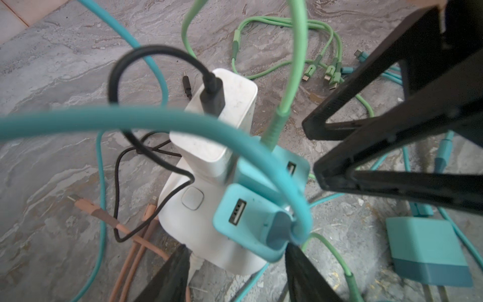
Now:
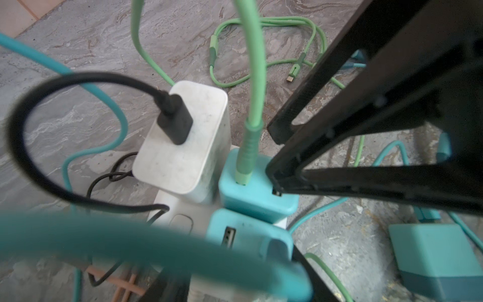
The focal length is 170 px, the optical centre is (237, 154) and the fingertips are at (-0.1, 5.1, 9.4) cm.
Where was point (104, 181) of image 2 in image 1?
[130, 153]
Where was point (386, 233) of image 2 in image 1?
[383, 225]
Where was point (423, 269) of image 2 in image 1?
[414, 256]
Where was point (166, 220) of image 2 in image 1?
[180, 194]
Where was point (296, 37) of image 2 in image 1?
[313, 39]
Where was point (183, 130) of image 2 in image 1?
[217, 109]
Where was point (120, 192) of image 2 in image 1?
[143, 165]
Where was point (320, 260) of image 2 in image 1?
[323, 239]
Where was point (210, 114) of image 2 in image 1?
[241, 101]
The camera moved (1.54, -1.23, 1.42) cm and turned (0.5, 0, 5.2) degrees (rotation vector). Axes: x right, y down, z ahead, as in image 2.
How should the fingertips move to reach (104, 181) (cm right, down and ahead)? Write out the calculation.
Same point in image 1: (130, 153)
Lens distortion: small
Without the rotation = (130, 153) rotated by (-0.5, 0, -5.2) degrees = (130, 164)
Parallax in x = 130 - 104 = 26 px
Pixels from centre = 130 - 237 = -107 px
Depth = (focal length * move right - pixels from centre * move ahead) / parallax = (170 * 1.54 - (-107) * 1.42) / 26 = (261.8 - (-151.94)) / 26 = 413.74 / 26 = 15.9 cm
Right of the camera ≈ -12.5 cm
Down from the camera ≈ 2.3 cm
From the fingertips = (right, down, depth) - fingertips = (-12.5, 2.3, 15.9) - (-0.1, 5.1, 9.4) = (-12.4, -2.8, 6.5) cm
Is that point where the fingertips would close? no
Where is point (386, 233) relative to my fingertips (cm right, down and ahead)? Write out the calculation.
Same point in image 1: (383, 225)
Lens distortion: small
Without the rotation = (383, 225) rotated by (-0.5, 0, -5.2) degrees = (389, 213)
Parallax in y = 213 - 233 = -20 px
Pixels from centre = 213 - 154 = 59 px
Depth = (focal length * move down - pixels from centre * move ahead) / parallax = (170 * (-1.23) - 59 * 1.42) / (-20) = (-209.1 - 83.78) / (-20) = -292.88 / (-20) = 14.6 cm
Right of the camera ≈ 12.9 cm
Down from the camera ≈ 6.4 cm
From the fingertips = (right, down, depth) - fingertips = (12.9, 6.4, 14.6) - (-0.1, 5.1, 9.4) = (13.0, 1.3, 5.2) cm
Is that point where the fingertips would close? no
